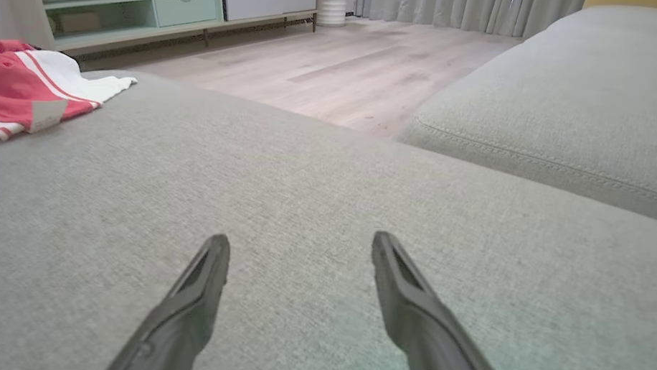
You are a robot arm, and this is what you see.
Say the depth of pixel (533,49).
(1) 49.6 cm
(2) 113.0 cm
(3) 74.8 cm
(3) 74.8 cm
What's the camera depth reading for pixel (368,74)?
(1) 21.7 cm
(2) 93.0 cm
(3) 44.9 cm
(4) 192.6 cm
(4) 192.6 cm
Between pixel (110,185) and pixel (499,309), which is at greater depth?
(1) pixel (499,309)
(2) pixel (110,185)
(2) pixel (110,185)
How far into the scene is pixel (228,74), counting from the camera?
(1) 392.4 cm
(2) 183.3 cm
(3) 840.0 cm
(2) 183.3 cm
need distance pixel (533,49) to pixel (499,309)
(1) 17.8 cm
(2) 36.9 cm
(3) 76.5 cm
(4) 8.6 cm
(3) 76.5 cm
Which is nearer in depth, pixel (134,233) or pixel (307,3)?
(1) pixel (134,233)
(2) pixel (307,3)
(1) pixel (134,233)
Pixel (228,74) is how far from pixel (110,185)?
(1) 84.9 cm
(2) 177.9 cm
(2) 177.9 cm
